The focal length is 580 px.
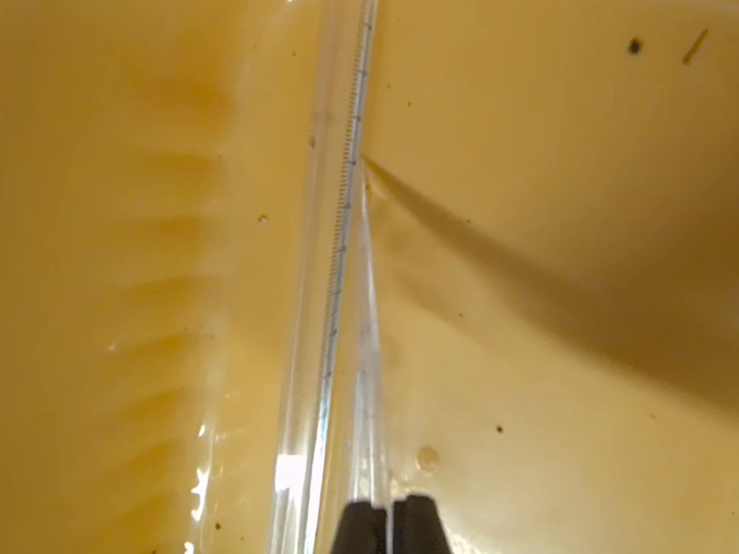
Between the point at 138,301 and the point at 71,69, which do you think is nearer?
the point at 71,69

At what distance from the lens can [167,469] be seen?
17.1 centimetres

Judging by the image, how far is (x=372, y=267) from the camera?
0.467 feet

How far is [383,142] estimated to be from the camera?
135 millimetres

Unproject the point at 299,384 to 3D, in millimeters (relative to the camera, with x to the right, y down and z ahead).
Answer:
(-18, 25, 157)

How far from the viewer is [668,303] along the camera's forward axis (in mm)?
116

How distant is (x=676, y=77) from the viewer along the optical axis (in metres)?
0.11

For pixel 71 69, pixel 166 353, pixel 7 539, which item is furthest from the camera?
pixel 166 353

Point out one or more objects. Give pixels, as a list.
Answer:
- clear straightedge (336,233)

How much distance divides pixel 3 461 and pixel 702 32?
0.536 ft

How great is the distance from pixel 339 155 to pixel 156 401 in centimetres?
7.9

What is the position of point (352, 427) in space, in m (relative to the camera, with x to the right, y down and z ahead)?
(-0.004, 0.035, 0.152)

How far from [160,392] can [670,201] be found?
132mm

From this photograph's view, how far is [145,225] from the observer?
140 mm

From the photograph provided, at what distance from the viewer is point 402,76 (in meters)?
0.13

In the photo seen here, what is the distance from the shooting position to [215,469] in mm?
174

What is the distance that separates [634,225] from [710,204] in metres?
0.01

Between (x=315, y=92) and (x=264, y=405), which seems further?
(x=264, y=405)
